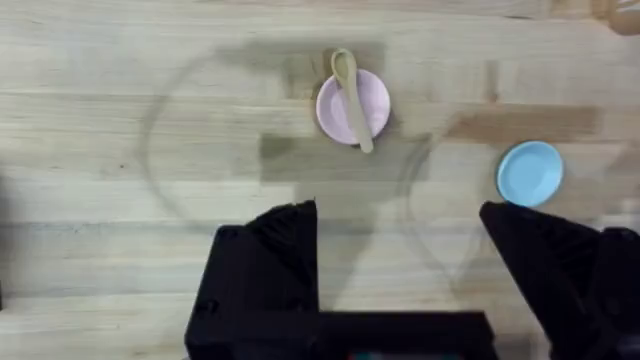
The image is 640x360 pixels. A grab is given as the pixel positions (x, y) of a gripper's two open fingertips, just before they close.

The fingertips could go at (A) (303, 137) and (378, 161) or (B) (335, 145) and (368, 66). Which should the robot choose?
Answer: B

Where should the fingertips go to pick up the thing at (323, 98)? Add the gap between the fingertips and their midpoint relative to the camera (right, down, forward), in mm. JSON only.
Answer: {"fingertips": [[313, 123], [388, 86]], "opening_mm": 90, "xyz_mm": [37, -86, 395]}

